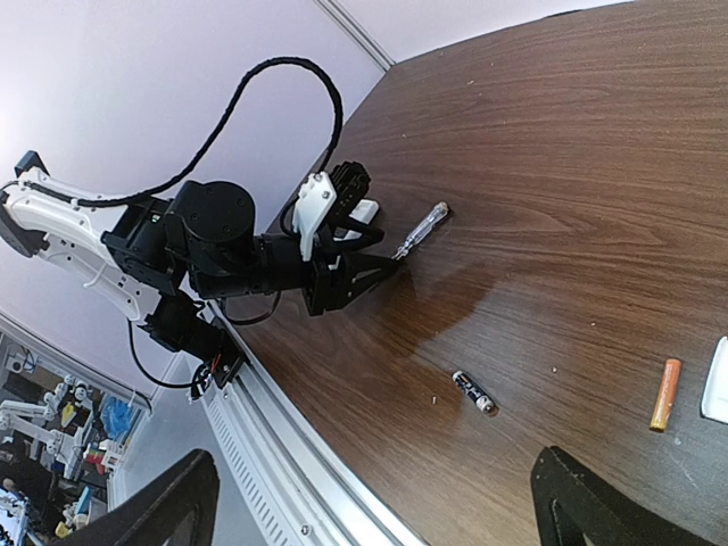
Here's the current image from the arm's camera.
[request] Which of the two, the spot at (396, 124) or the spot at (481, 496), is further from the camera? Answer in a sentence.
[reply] The spot at (396, 124) is the more distant one.
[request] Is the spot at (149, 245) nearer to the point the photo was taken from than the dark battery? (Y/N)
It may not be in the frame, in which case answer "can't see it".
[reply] N
